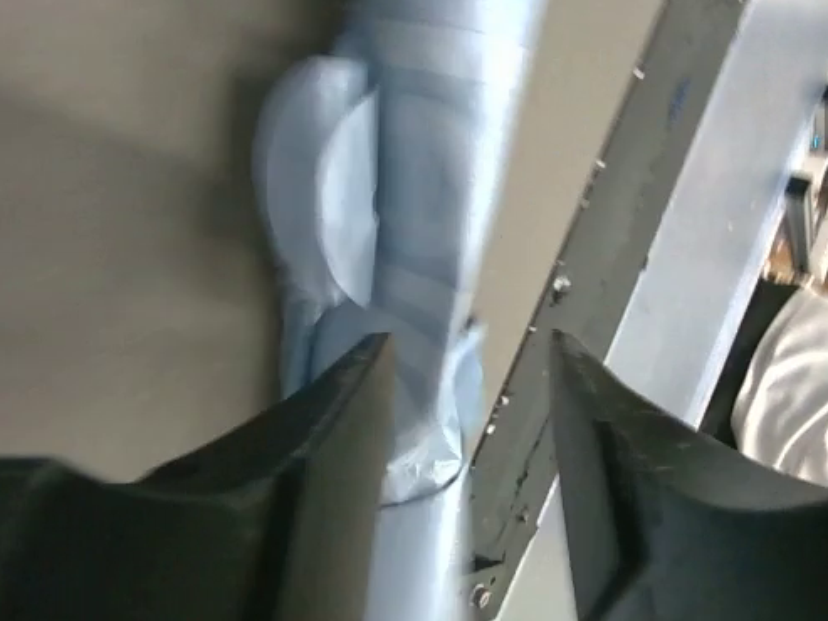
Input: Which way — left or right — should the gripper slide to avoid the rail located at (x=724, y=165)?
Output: left
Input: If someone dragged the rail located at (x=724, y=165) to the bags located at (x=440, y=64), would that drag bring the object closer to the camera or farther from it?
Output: closer
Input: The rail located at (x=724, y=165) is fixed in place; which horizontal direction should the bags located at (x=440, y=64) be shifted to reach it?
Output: right
